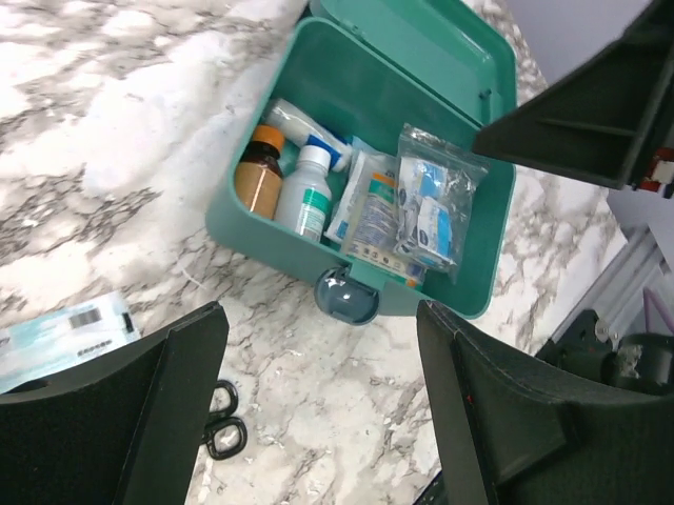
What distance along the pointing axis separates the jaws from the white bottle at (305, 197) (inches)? 7.1
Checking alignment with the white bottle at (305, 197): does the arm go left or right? left
